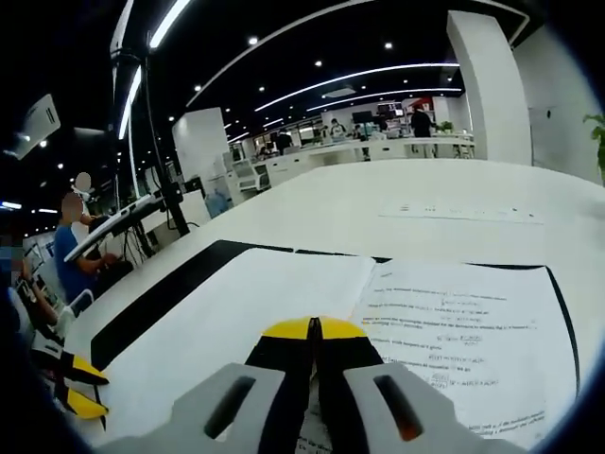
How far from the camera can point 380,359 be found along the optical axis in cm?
6.3

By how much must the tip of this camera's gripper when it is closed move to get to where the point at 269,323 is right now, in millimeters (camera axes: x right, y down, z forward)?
(-35, 8, 14)

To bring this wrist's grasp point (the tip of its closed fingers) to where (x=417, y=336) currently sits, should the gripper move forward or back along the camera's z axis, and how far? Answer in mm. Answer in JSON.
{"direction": "back", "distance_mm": 31}

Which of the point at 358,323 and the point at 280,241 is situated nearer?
the point at 358,323

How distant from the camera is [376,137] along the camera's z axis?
2.817 m

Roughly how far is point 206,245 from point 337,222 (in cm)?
24.5

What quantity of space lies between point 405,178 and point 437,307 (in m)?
0.429

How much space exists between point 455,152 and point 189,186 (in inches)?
238.95

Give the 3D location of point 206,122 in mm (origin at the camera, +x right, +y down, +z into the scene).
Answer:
(-2500, -2627, 3790)

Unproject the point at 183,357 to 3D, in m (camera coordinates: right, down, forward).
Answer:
(-0.103, 0.102, 0.113)

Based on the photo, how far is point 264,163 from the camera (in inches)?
113.42

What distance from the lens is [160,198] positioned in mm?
365

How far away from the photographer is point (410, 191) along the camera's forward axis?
0.361 metres

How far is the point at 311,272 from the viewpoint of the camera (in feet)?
0.620

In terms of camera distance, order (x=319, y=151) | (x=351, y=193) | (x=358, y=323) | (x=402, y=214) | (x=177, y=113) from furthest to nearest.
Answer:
(x=177, y=113) > (x=319, y=151) > (x=351, y=193) > (x=402, y=214) > (x=358, y=323)

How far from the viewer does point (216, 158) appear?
4.048 metres

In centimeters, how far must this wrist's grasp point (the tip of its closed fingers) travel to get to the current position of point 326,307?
1.8

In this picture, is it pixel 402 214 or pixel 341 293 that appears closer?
pixel 341 293

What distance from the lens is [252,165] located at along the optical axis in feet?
9.606

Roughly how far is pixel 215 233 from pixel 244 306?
0.282 meters

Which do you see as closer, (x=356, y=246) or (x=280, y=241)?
(x=356, y=246)

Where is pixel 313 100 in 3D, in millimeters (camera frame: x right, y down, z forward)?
(72, -3804, 4894)

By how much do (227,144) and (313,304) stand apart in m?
5.131

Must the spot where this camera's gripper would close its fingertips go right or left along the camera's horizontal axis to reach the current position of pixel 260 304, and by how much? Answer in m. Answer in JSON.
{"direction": "left", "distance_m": 0.048}

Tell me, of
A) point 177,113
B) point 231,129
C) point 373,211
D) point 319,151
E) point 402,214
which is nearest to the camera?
point 402,214

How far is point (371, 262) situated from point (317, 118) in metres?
5.923

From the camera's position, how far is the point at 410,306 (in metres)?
0.116
